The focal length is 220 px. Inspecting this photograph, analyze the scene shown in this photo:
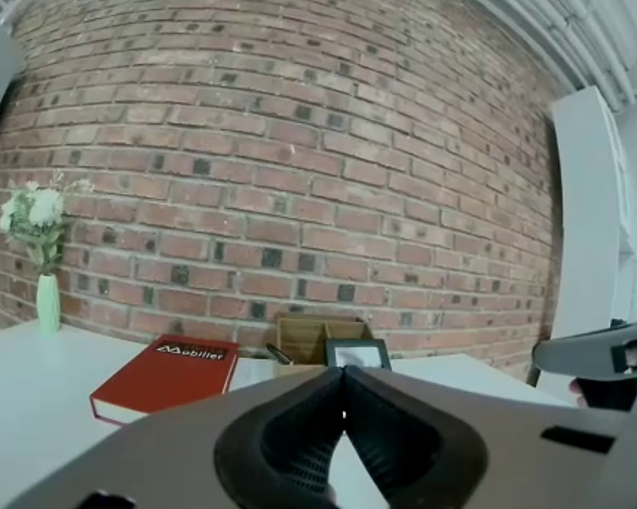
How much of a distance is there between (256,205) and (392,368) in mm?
497

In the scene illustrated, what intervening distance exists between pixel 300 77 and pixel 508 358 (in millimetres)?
1175

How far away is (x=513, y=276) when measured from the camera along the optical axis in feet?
2.088

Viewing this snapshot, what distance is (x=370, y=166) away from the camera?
0.520 m

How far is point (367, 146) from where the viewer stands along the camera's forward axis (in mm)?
518

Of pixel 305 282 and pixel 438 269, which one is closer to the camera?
pixel 305 282

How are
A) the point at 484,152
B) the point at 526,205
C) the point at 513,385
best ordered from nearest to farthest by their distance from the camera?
the point at 513,385
the point at 484,152
the point at 526,205

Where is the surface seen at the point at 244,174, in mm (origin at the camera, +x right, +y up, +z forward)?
(-162, 173, 465)

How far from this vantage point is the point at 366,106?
20.33 inches

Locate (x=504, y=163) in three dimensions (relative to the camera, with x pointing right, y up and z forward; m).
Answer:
(0.664, 0.341, 0.626)

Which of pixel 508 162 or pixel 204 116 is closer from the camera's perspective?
pixel 204 116

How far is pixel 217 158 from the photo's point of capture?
0.453 metres

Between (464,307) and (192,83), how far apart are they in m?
0.954

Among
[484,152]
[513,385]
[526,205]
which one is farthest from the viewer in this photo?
[526,205]

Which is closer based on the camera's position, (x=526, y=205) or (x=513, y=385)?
(x=513, y=385)

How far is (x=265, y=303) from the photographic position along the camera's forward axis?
477 mm

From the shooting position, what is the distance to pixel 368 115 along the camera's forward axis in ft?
1.700

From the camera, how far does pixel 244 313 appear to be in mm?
468

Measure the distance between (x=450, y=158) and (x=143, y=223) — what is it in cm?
81.1

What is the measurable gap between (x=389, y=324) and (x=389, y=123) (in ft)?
1.737

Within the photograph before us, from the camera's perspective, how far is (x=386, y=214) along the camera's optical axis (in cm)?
53.1

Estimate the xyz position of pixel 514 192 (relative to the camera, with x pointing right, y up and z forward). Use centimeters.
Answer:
(72.0, 24.3, 63.8)

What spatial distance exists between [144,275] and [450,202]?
31.16 inches
